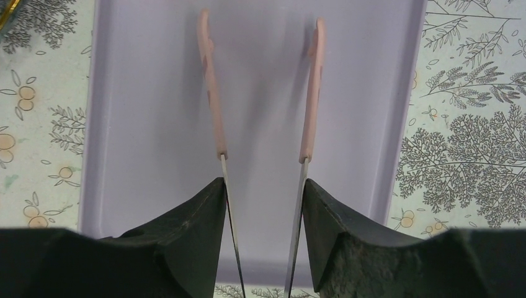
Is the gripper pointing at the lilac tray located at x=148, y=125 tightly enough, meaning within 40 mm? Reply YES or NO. NO.
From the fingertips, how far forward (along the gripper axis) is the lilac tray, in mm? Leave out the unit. 54
